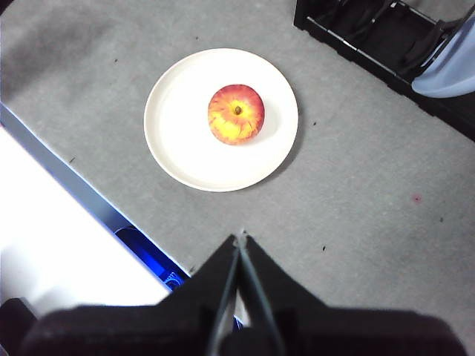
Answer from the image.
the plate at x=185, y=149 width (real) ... 20.4 centimeters
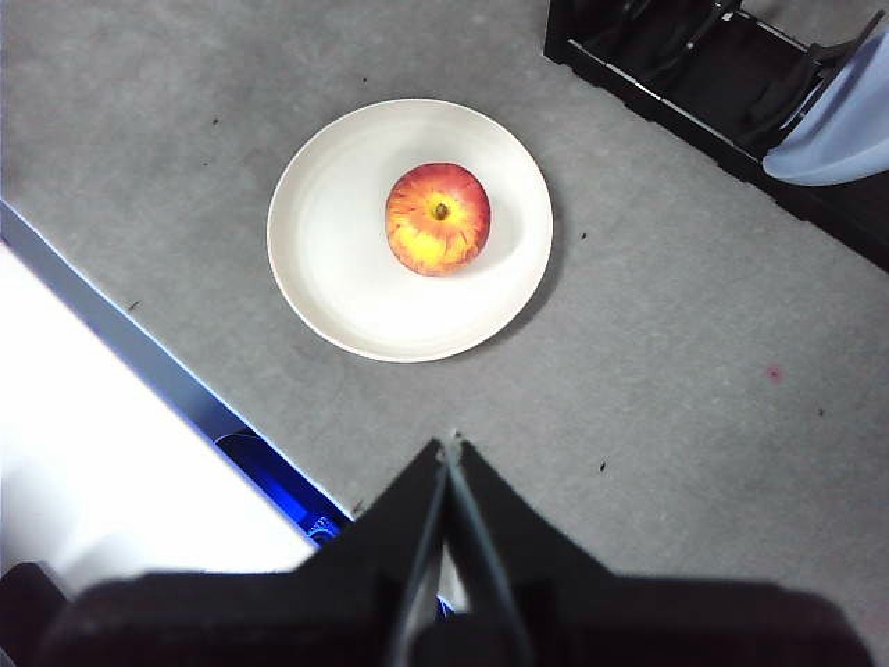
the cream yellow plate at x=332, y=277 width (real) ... 20.3 centimeters
